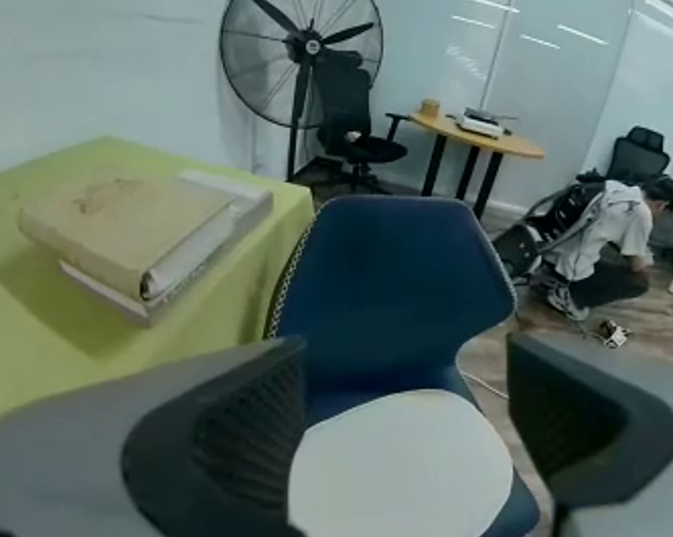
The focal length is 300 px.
Q1. In terms of depth, which comes first from the camera: the spot at (440, 148) or the spot at (432, 227)? Answer in a sentence.
A1. Between the spot at (440, 148) and the spot at (432, 227), the one more in the foreground is the spot at (432, 227).

Q2. In terms of depth, which comes first from the camera: the spot at (303, 169) or the chair @ (380, 294)? Answer in a sentence.
A2. Between the spot at (303, 169) and the chair @ (380, 294), the one more in the foreground is the chair @ (380, 294).

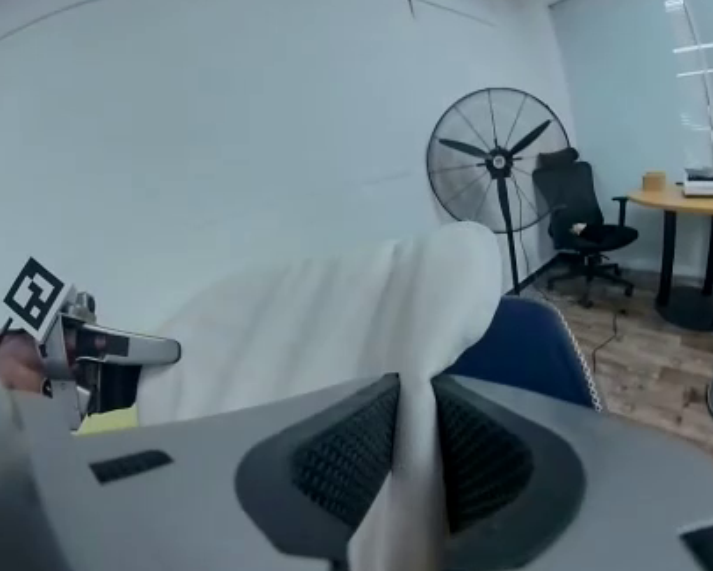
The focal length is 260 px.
Q3. In terms of depth, which comes first from the camera: the blue chair @ (534, 345) or the standing fan @ (497, 167)? Answer in a sentence.
A3. Between the blue chair @ (534, 345) and the standing fan @ (497, 167), the one more in the foreground is the blue chair.

Q4. In terms of depth, which comes first from the camera: the spot at (283, 79) or the spot at (453, 146)? Answer in a sentence.
A4. Between the spot at (283, 79) and the spot at (453, 146), the one more in the foreground is the spot at (283, 79).

